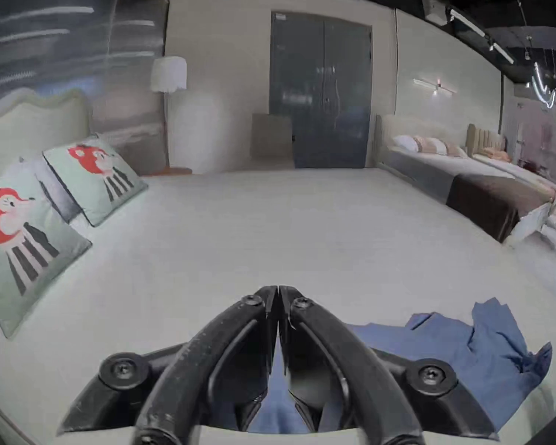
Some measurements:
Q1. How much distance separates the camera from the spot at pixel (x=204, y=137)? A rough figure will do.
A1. 238 centimeters.

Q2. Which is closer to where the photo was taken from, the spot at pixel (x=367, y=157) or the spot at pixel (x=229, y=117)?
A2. The spot at pixel (x=229, y=117).

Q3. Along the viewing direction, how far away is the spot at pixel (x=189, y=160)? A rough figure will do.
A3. 248 centimeters.

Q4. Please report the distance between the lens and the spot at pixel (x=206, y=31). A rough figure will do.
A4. 176 centimeters.

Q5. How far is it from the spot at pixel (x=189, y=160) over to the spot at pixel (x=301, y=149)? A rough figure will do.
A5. 149 centimeters.

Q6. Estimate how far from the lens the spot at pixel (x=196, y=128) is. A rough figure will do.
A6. 232 centimeters.

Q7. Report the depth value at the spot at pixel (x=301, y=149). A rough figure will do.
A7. 269 centimeters.

